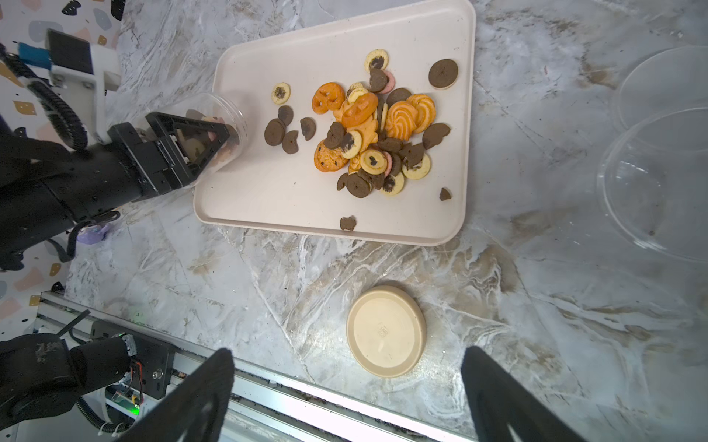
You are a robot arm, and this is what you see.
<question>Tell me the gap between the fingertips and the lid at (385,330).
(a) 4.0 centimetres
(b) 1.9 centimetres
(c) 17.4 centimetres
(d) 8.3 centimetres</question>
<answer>c</answer>
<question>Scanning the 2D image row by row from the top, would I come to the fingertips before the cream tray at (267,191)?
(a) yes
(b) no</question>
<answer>b</answer>
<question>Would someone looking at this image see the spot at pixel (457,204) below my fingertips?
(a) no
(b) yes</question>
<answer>a</answer>
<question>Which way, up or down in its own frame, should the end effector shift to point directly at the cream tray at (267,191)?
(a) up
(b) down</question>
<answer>b</answer>
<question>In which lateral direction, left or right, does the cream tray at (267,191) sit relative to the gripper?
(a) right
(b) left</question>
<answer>b</answer>
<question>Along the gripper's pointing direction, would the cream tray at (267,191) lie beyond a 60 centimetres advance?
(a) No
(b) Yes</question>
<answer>a</answer>
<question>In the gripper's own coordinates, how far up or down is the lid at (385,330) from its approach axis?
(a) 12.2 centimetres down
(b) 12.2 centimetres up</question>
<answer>a</answer>
